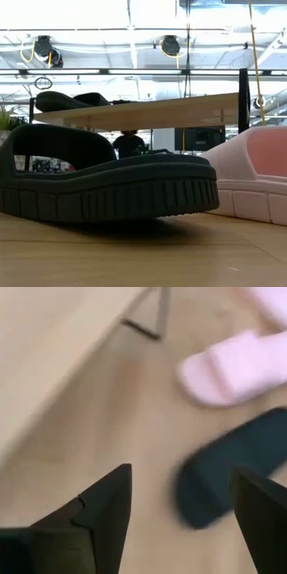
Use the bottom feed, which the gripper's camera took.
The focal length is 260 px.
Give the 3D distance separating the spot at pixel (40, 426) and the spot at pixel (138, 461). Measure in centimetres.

15.9 centimetres

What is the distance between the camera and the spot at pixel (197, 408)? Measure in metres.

0.410 metres

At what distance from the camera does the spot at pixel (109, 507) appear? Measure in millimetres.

72 millimetres

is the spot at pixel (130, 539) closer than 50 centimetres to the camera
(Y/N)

Y

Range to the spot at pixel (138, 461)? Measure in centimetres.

38.6 centimetres

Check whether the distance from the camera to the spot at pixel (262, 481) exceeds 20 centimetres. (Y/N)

N

